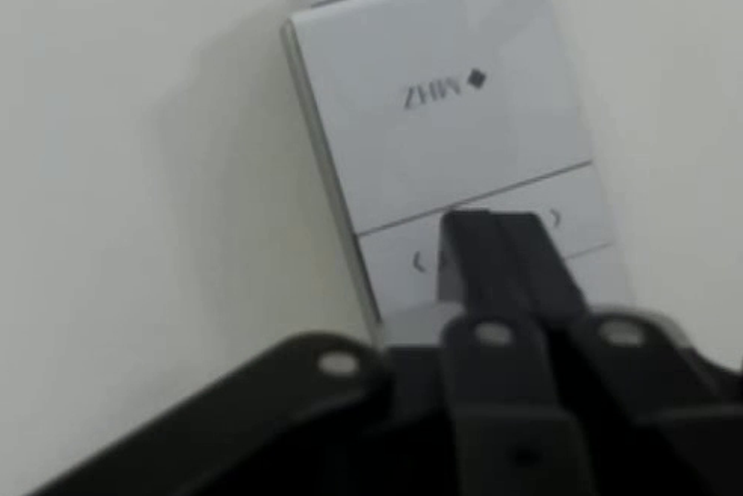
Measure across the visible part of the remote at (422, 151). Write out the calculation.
Real span: about 4.4 cm
Edges: (324, 179), (582, 108)
Apparent span = sqrt((582 - 324)^2 + (179 - 108)^2) = 268 px
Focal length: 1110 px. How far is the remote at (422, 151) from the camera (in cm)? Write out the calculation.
Distance = focal length * real span / apparent span = 1110 * 4.4 / 268 = 18.2 cm
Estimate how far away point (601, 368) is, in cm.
12.1
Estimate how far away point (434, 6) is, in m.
0.178
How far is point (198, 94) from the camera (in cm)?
18.6
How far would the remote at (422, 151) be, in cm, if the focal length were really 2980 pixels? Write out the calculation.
Distance = focal length * real span / apparent span = 2980 * 4.4 / 268 = 48.9 cm
